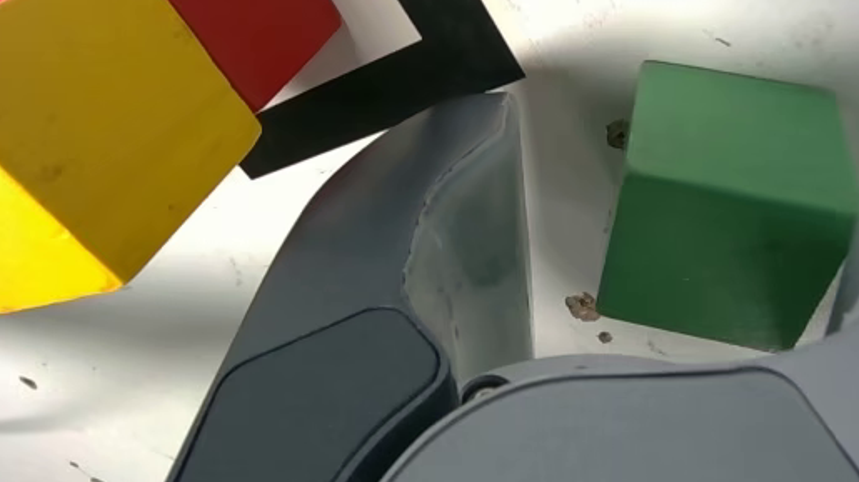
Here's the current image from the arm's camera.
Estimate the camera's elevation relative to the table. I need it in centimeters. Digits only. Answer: 13
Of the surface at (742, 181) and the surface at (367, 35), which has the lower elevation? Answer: surface at (367, 35)
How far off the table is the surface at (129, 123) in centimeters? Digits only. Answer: 6
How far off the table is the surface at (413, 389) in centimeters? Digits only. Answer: 9
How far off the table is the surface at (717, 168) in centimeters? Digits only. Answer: 3
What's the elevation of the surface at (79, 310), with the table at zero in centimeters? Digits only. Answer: 0
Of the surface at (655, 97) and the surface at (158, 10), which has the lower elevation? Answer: surface at (655, 97)
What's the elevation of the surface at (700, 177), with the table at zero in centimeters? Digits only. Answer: 4
